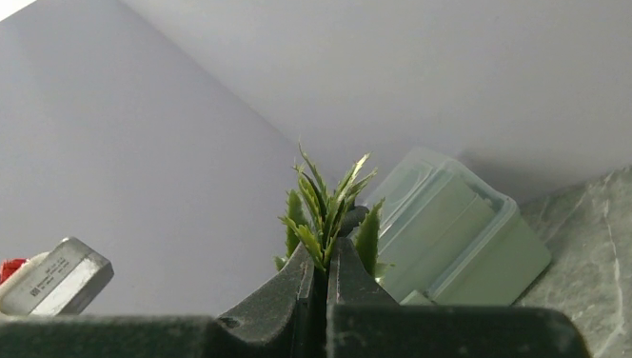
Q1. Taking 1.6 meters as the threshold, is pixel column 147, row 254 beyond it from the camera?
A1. No.

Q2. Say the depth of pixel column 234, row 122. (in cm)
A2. About 86.3 centimeters.

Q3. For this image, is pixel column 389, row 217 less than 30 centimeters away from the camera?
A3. No.

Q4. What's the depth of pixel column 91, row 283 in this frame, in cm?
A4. About 20.9 centimeters.

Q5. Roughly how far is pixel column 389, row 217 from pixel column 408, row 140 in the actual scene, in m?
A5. About 0.238 meters.

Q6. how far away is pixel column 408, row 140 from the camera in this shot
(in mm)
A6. About 737 millimeters.

